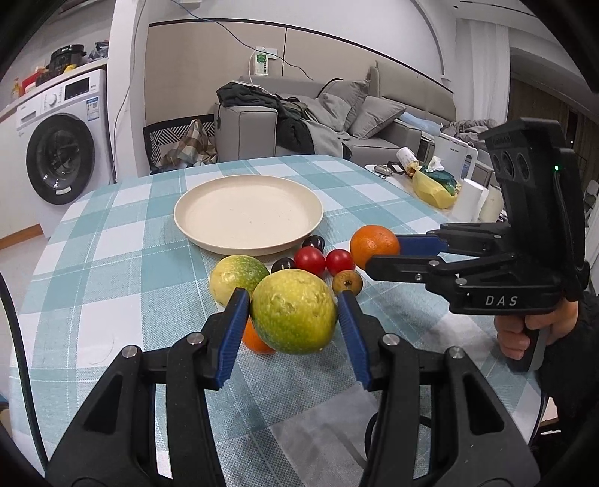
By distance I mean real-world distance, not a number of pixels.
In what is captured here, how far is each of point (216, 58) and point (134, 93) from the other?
671 millimetres

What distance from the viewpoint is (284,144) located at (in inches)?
41.16

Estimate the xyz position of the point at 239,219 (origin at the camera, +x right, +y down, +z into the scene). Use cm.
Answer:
(-7.1, -2.0, 30.2)

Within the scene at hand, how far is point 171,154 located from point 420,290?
1607 millimetres

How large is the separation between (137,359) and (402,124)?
1.770m

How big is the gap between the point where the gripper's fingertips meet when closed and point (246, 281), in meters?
0.047

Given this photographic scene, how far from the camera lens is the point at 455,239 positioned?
163 millimetres

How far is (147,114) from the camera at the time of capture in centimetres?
119.9

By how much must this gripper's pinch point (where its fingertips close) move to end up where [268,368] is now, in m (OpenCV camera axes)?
(-0.017, 0.064, 0.019)

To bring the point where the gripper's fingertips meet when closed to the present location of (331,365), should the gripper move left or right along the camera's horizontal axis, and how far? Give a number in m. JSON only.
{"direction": "right", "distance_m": 0.031}

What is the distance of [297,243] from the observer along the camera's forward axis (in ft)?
0.794

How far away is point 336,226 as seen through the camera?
12.45 inches

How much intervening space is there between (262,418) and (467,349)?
0.198 meters

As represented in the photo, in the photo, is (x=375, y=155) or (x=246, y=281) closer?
(x=246, y=281)

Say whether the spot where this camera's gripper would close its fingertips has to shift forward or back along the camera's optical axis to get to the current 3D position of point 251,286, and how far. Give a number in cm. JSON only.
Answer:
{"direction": "forward", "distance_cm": 3.3}

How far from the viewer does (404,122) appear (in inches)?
57.31

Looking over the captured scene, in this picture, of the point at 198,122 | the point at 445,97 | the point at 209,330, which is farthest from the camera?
the point at 445,97

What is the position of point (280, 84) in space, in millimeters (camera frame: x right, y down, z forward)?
(-89, -1090, 1425)

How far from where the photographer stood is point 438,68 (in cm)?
200.5

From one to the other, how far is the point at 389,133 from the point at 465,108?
2275 millimetres

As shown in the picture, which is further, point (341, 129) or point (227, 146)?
point (341, 129)

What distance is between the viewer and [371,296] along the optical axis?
0.214 m

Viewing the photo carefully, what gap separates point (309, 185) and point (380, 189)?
0.155 m

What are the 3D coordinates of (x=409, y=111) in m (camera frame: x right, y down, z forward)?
(1.240, -1.303, 1.968)

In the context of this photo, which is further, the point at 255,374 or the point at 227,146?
the point at 227,146

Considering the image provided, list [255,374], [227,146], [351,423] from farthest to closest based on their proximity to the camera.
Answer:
[227,146], [255,374], [351,423]

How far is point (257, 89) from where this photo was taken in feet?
3.068
